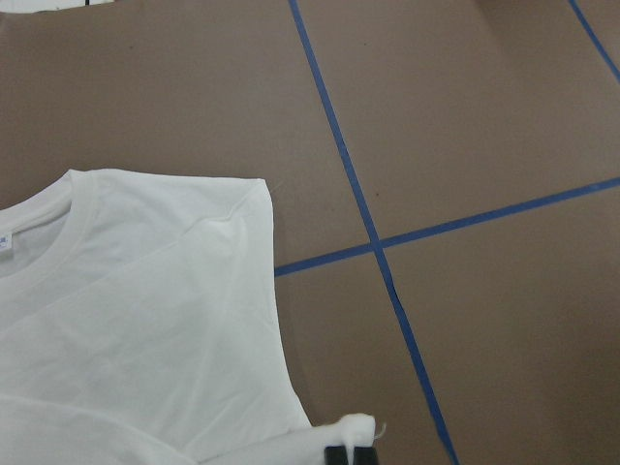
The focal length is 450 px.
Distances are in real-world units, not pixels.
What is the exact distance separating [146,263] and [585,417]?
1.513ft

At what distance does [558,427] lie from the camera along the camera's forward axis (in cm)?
43.1

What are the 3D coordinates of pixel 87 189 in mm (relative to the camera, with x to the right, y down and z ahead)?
(-239, -45, 479)

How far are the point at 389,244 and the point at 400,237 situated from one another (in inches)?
0.59

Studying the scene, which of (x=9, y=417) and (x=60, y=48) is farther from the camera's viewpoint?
(x=60, y=48)

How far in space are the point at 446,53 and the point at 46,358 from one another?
57.6 centimetres

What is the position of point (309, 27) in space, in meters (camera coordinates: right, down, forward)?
(-0.002, -0.266, 0.585)

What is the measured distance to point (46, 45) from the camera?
54.2cm

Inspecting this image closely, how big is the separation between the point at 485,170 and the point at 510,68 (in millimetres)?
165

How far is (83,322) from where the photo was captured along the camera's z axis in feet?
1.407

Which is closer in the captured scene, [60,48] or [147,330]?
[147,330]

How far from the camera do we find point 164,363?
0.421 m

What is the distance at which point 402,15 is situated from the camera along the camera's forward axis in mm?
606

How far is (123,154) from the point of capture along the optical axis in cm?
49.8

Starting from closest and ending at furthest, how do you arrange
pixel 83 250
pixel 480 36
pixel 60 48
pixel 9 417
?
pixel 9 417 < pixel 83 250 < pixel 60 48 < pixel 480 36

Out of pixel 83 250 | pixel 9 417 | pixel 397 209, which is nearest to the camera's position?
pixel 9 417

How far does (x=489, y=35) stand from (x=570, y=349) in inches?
16.32

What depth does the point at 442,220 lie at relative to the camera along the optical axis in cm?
50.1

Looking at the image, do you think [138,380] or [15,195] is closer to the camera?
[138,380]

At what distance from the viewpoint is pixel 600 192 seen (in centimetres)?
53.1

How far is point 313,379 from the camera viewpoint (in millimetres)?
428

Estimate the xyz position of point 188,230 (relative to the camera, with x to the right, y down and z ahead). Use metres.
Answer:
(-0.129, -0.001, 0.471)

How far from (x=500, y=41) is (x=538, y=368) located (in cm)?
42.4
